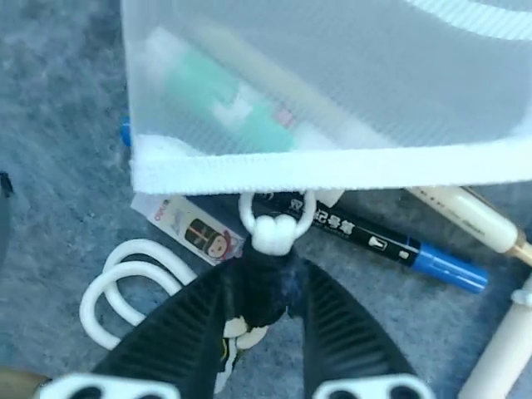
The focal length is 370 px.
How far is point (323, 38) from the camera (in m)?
0.129
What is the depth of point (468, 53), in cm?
12.2
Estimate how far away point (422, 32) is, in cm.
12.3
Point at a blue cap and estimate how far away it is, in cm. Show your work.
Position in the image: (433, 262)
Edges: (417, 256), (487, 283)
Apparent size = √((487 - 417)² + (283 - 256)²) = 75 px
Real size ≈ 2.5 cm
Distance = focal length · real size / apparent size = 370 · 2.5 / 75 = 12.3 cm
